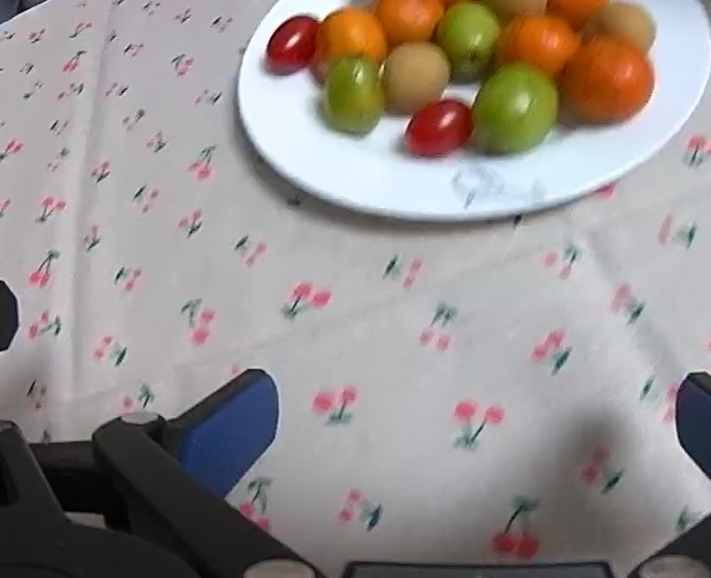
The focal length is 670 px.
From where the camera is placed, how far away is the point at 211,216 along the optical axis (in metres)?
0.27

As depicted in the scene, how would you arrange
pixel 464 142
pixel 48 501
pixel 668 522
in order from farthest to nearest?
pixel 464 142 → pixel 668 522 → pixel 48 501

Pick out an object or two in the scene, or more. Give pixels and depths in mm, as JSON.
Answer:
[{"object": "white plate", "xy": [350, 165], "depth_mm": 249}, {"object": "fruits", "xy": [475, 37], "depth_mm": 250}]

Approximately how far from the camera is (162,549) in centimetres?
6.4

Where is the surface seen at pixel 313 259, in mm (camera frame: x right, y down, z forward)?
(-15, -11, 247)

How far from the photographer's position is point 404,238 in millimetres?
239

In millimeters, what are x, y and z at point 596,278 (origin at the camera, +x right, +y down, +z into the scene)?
(78, -3, 210)

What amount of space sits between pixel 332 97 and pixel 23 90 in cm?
23.9

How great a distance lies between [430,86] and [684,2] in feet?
0.41

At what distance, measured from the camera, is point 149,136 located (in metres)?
0.31

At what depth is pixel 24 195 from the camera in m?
0.32

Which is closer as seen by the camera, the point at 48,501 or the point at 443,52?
the point at 48,501

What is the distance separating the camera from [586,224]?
221mm

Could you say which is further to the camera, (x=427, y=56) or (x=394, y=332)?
(x=427, y=56)

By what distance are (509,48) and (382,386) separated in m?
0.14

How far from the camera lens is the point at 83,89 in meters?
0.35

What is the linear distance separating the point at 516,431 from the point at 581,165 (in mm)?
95

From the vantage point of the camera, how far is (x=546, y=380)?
0.20 m
